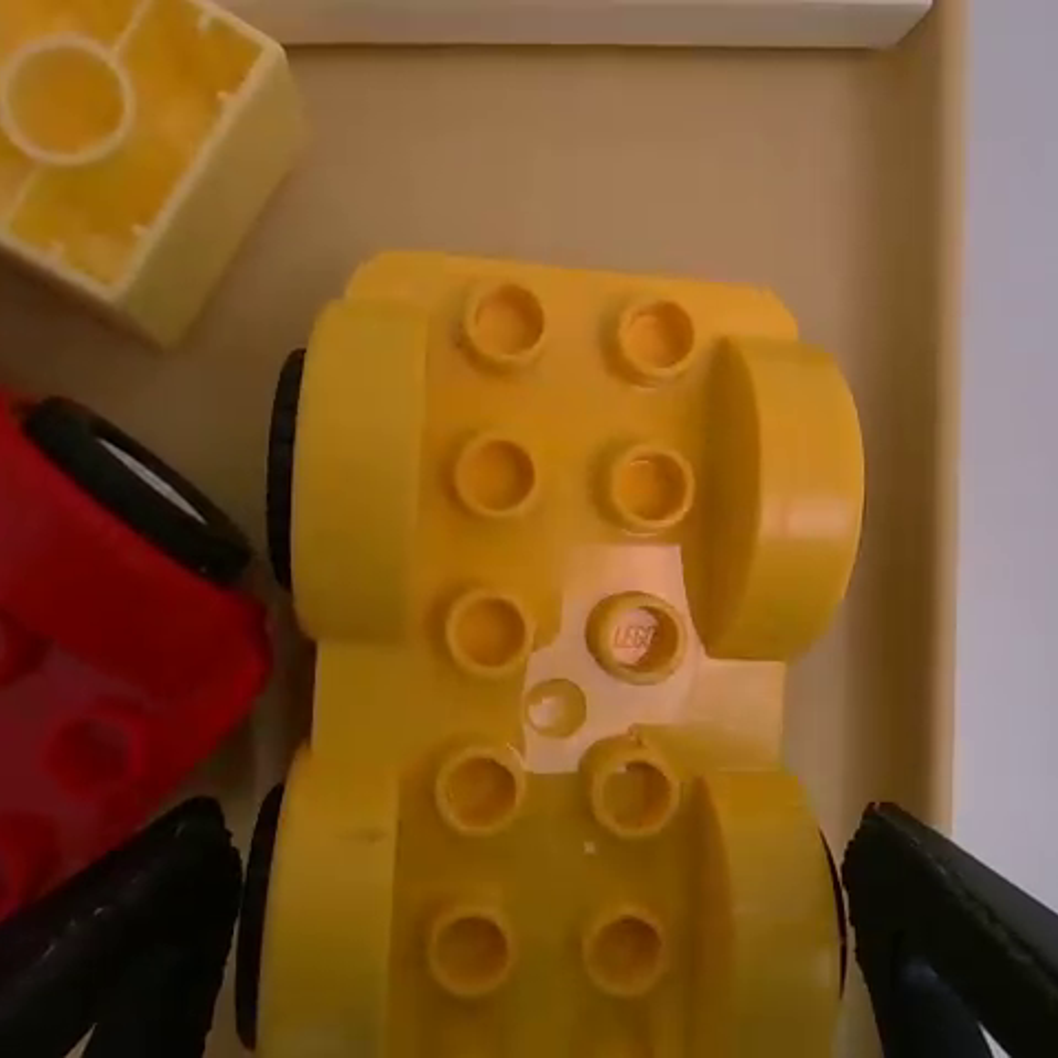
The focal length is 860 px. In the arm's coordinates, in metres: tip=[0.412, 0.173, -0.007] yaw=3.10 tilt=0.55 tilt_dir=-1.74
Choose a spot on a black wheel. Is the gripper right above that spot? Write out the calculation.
Black wheel: pixel (139, 488)
Spot straight below the gripper: (538, 849)
Offset right in the image: about -0.040 m
Offset up in the image: about 0.038 m
Image right, in the arm's axes = (cos(yaw), sin(yaw)) = (cos(3.10), sin(3.10)) = (-0.999, 0.042)
Image up, in the arm's axes = (-sin(yaw), cos(yaw)) = (-0.042, -0.999)
Move = offset right * image right + offset up * image up = -0.040 * (-0.999, 0.042) + 0.038 * (-0.042, -0.999) = (0.038, -0.040) m
Target = tip + move = (0.412, 0.173) + (0.038, -0.040) = (0.450, 0.133) m
Length of the move = sqrt(0.038^2 + (-0.040)^2) = 0.055 m
Lined up (within 0.02 m)? 0.055 >= 0.02, so no
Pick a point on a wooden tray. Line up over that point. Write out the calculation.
Wooden tray: pixel (895, 265)
Spot straight below the gripper: (538, 849)
Offset right in the image: about 0.051 m
Offset up in the image: about 0.073 m
Image right, in the arm's axes = (cos(yaw), sin(yaw)) = (cos(3.10), sin(3.10)) = (-0.999, 0.042)
Image up, in the arm's axes = (-sin(yaw), cos(yaw)) = (-0.042, -0.999)
Move = offset right * image right + offset up * image up = 0.051 * (-0.999, 0.042) + 0.073 * (-0.042, -0.999) = (-0.054, -0.071) m
Target = tip + move = (0.412, 0.173) + (-0.054, -0.071) = (0.358, 0.102) m
Length of the move = sqrt((-0.054)^2 + (-0.071)^2) = 0.089 m
Lined up before the move (within 0.02 m)? 0.089 >= 0.02, so no
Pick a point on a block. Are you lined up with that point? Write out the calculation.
Block: pixel (175, 144)
Spot straight below the gripper: (538, 849)
Offset right in the image: about -0.037 m
Offset up in the image: about 0.074 m
Image right, in the arm's axes = (cos(yaw), sin(yaw)) = (cos(3.10), sin(3.10)) = (-0.999, 0.042)
Image up, in the arm's axes = (-sin(yaw), cos(yaw)) = (-0.042, -0.999)
Move = offset right * image right + offset up * image up = -0.037 * (-0.999, 0.042) + 0.074 * (-0.042, -0.999) = (0.034, -0.075) m
Target = tip + move = (0.412, 0.173) + (0.034, -0.075) = (0.446, 0.098) m
Length of the move = sqrt(0.034^2 + (-0.075)^2) = 0.082 m
Lined up (within 0.02 m)? 0.082 >= 0.02, so no
